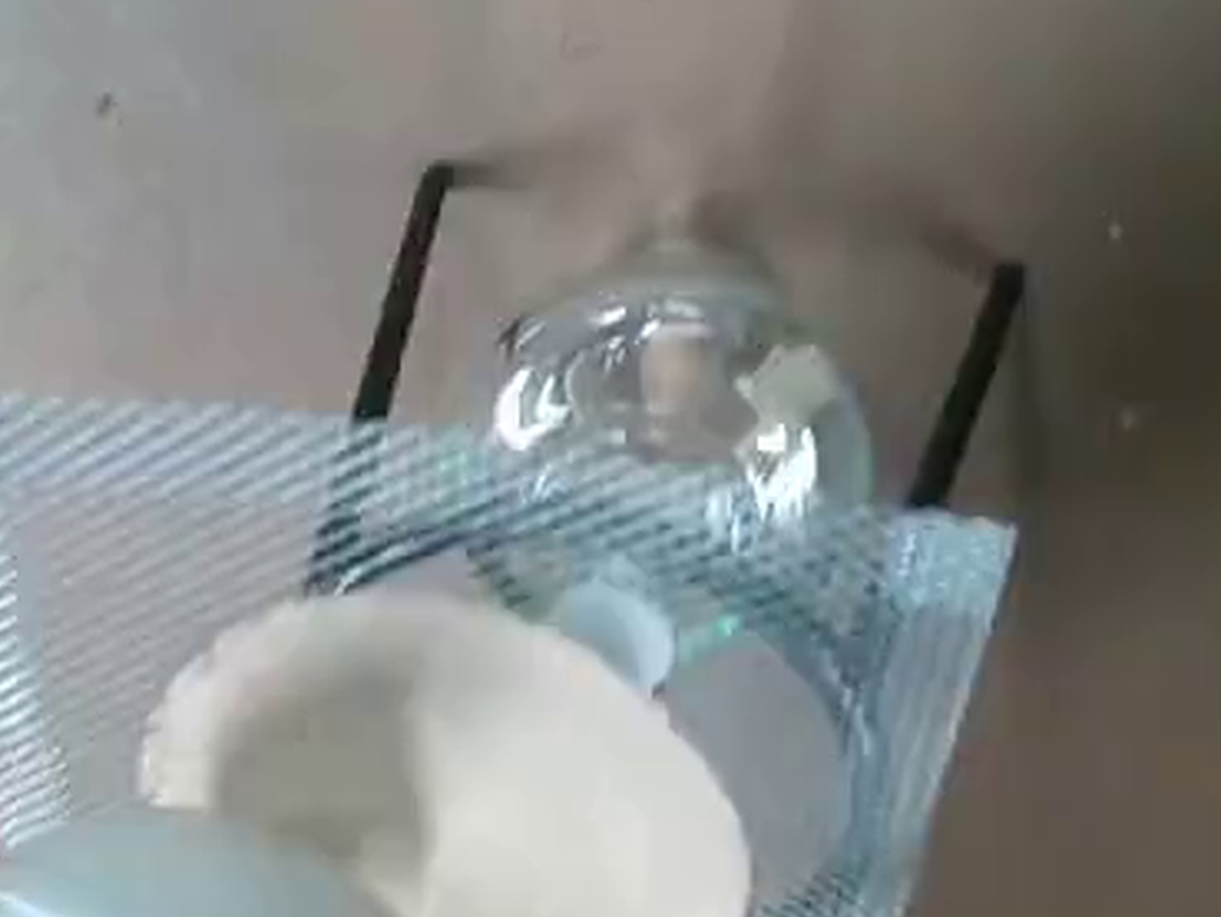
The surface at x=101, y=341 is 0.0 inches above the tabletop.
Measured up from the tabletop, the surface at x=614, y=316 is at 1.4 inches.
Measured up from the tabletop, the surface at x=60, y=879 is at 6.5 inches.
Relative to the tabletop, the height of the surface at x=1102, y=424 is 0.0 inches.
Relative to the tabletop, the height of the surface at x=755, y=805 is 4.9 inches.
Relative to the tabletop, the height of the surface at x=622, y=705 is 5.0 inches.
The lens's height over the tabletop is 9.6 inches.
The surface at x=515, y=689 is 5.0 inches above the tabletop.
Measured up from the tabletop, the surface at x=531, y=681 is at 5.0 inches.
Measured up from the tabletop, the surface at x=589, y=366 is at 1.6 inches.
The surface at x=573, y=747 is 5.0 inches above the tabletop.
